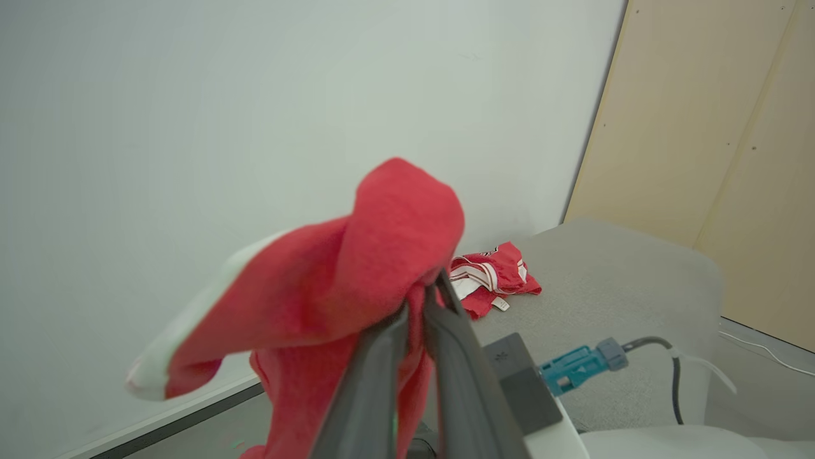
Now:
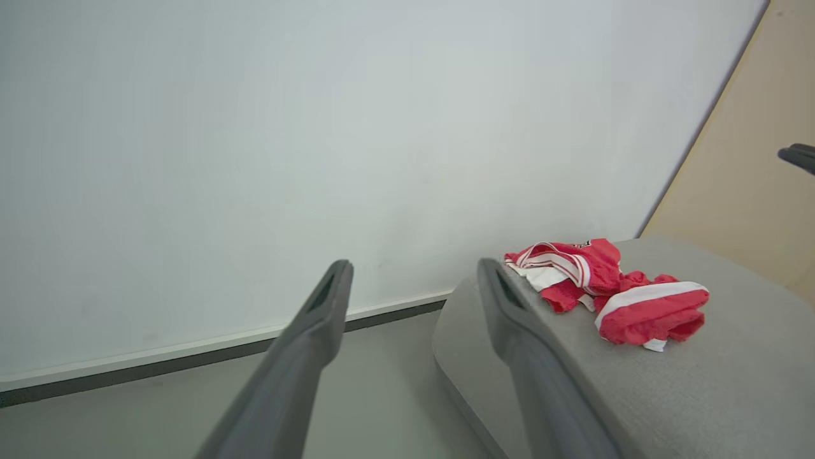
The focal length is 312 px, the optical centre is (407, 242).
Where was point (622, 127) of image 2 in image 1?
[520, 133]
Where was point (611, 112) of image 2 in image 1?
[507, 123]
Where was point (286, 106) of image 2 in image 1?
[194, 183]
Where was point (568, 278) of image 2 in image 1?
[481, 285]
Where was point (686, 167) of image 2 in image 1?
[588, 154]
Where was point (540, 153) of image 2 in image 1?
[450, 171]
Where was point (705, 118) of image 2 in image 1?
[594, 108]
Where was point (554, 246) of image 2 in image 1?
[466, 258]
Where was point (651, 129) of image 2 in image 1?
[548, 128]
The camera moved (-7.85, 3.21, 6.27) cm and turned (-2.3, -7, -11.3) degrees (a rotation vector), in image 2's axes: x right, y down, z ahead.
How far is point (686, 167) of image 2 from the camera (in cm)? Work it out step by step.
Match in image 1: (588, 154)
Lens distortion: too large to triangulate
Depth ≈ 128.8 cm
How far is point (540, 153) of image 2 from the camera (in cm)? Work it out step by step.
Match in image 1: (450, 171)
Lens distortion: small
Corrected for the turn = (450, 171) rotated by (2.3, 7, 11.3) degrees = (505, 170)
Parallax in x = 505 - 540 = -35 px
Pixels from centre = 505 - 407 = 98 px
Depth = (focal length * move right - pixels from centre * move ahead) / parallax = (312 * (-7.85) - 98 * 6.27) / (-35) = (-2449.2 - 614.46) / (-35) = -3063.66 / (-35) = 87.5 cm
